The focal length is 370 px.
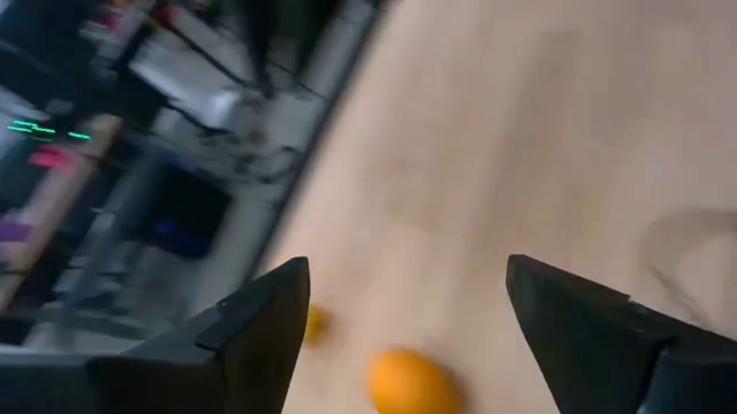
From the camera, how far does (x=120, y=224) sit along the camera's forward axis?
7.643ft

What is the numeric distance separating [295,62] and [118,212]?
2.60 meters

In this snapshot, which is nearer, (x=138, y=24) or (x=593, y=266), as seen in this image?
(x=593, y=266)

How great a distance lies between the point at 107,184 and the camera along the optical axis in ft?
7.91

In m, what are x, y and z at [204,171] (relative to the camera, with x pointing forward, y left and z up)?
(2.424, 1.088, 0.253)

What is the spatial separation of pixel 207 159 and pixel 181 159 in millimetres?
351

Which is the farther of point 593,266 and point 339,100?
point 339,100

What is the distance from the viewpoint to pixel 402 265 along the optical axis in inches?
15.30

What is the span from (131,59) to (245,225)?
1.57m

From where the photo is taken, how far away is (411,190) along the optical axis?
16.73 inches

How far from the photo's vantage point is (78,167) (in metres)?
2.16

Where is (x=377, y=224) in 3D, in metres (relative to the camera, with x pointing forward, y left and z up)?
(0.436, -0.007, -0.016)

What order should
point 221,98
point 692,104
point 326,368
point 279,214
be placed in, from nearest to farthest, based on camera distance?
point 692,104 → point 326,368 → point 279,214 → point 221,98

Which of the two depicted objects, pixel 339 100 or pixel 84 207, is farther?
pixel 84 207

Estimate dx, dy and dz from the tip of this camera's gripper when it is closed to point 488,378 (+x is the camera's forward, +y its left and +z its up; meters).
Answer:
(0.181, -0.082, -0.113)

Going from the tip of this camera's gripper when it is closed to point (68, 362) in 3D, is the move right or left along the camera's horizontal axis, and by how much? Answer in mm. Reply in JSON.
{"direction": "left", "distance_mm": 40}

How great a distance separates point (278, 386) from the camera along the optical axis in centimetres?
8.3

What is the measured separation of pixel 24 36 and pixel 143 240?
143.7 cm

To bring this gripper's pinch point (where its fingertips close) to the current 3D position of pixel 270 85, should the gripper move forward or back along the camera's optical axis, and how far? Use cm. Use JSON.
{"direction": "forward", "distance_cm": 16.2}

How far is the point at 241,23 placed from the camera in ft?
0.82

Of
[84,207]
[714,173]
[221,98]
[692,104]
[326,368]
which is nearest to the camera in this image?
[714,173]

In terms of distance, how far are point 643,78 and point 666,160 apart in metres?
0.08

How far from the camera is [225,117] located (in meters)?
3.02

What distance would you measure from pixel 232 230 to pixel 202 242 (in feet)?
0.72

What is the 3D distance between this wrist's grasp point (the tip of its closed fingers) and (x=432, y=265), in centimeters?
26.4

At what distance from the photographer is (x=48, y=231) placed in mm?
2092

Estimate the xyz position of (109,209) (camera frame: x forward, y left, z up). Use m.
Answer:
(2.406, 1.702, 0.005)
